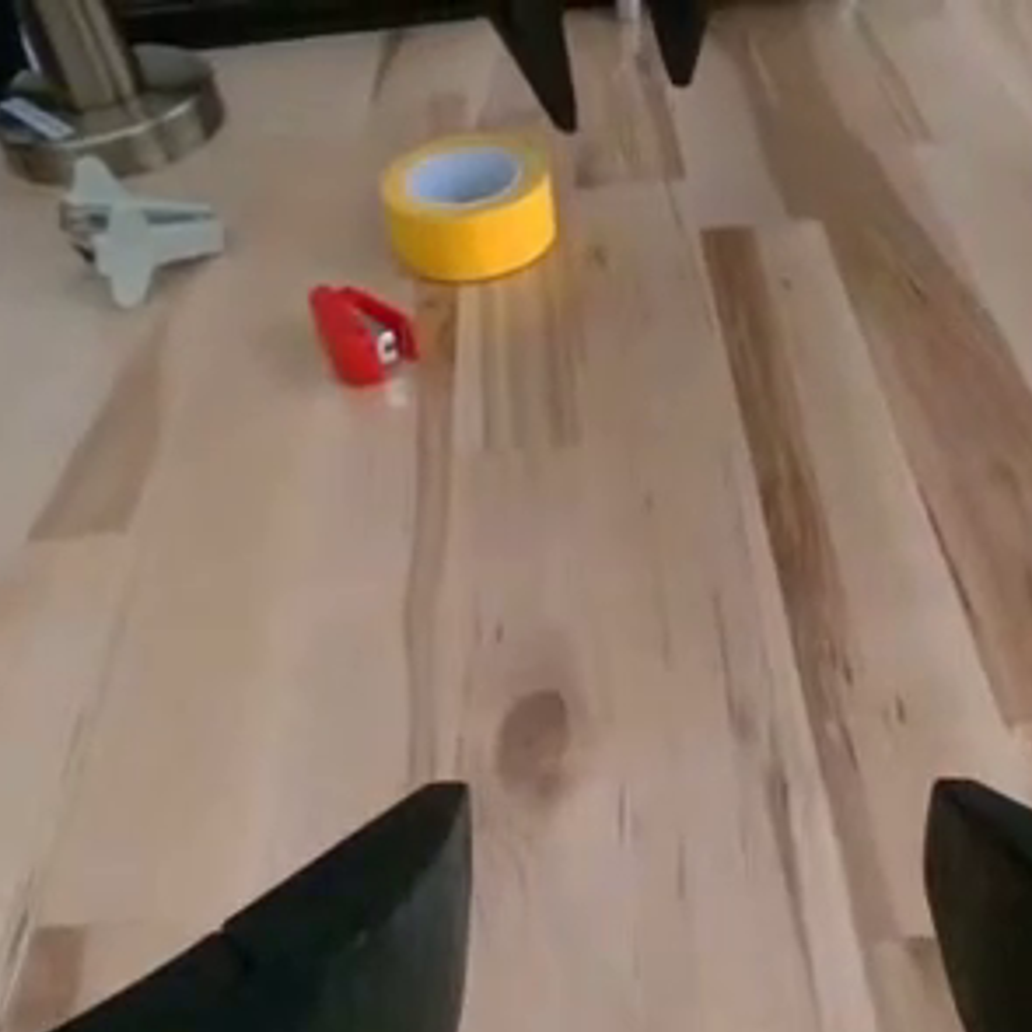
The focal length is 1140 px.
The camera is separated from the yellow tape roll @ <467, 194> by 42.2 cm.
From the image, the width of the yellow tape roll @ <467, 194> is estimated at 5.8 cm.
